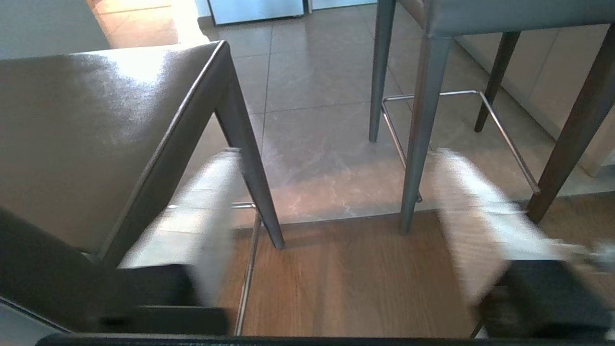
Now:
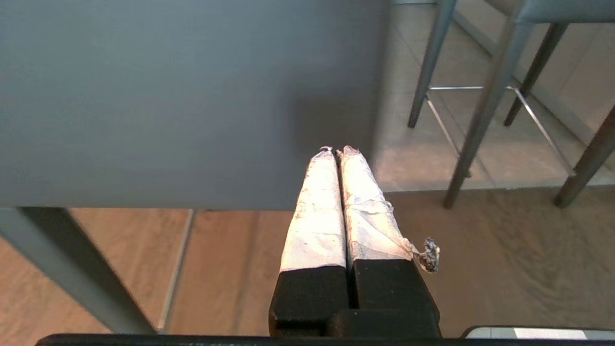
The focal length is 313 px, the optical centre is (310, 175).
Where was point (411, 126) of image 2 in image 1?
[372, 139]
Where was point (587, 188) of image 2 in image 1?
[560, 200]
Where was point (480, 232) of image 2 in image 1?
[438, 260]
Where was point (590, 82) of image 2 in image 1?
[559, 81]
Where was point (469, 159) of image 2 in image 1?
[414, 184]
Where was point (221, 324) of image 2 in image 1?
out of view
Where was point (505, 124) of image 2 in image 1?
[476, 130]
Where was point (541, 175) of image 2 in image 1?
[511, 187]
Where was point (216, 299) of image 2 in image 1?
out of view
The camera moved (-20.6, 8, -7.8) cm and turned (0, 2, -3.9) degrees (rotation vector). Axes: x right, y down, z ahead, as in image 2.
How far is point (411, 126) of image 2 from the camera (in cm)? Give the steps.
In image 1: (372, 139)
Lens distortion: small
Corrected for the turn = (372, 139) rotated by (0, -2, 3.9) degrees = (363, 143)
Disparity in x = 363 - 411 = -48 px
Pixels from centre = 363 - 310 = 53 px
Depth = (focal length * move right - pixels from centre * move ahead) / disparity = (313 * (-20.6) - 53 * (-7.8)) / (-48) = (-6447.8 - (-413.4)) / (-48) = -6034.4 / (-48) = 125.7 cm
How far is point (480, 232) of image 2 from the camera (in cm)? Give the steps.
In image 1: (438, 260)
Lens distortion: small
Corrected for the turn = (438, 260) rotated by (0, -2, 3.9) degrees = (419, 267)
Disparity in x = 419 - 480 = -61 px
Pixels from centre = 419 - 310 = 109 px
Depth = (focal length * move right - pixels from centre * move ahead) / disparity = (313 * (-20.6) - 109 * (-7.8)) / (-61) = (-6447.8 - (-850.2)) / (-61) = -5597.6 / (-61) = 91.8 cm
